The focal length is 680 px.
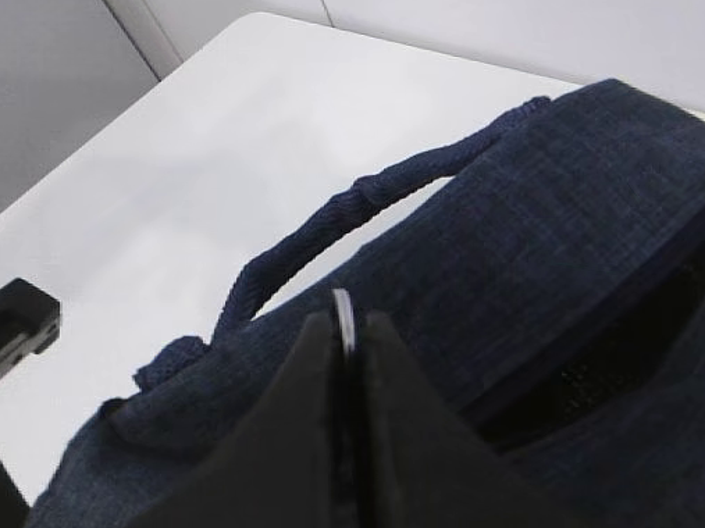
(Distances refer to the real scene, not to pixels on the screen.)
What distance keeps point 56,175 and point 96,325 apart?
9.52 inches

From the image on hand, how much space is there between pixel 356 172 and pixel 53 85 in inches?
24.78

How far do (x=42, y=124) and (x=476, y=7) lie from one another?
27.90 inches

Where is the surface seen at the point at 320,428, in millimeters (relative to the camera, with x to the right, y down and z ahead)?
(-4, 19, 82)

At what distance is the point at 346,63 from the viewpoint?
623 millimetres

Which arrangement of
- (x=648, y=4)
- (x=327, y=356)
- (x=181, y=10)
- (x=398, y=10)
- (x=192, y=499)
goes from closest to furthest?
(x=192, y=499), (x=327, y=356), (x=648, y=4), (x=398, y=10), (x=181, y=10)

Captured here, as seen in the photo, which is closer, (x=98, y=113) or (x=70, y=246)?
(x=70, y=246)

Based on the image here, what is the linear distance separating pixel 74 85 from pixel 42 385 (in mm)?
613

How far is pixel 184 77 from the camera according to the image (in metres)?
0.730

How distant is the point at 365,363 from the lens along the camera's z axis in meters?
0.100

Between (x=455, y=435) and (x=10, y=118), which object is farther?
(x=10, y=118)

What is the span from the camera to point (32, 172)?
979 mm

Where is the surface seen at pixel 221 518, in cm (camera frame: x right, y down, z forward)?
(-1.2, 2.3, 6.5)

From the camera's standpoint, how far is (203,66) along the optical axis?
730mm

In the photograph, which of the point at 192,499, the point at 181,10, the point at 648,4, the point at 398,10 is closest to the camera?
the point at 192,499

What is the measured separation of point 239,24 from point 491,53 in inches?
13.92

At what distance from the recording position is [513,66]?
1.688 ft

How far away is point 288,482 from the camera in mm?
71

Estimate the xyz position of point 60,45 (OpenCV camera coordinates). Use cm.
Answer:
(-40.5, -30.4, 93.4)

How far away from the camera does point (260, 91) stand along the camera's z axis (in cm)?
65.0

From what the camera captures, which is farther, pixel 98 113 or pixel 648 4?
pixel 98 113

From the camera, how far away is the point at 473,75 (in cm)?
53.7
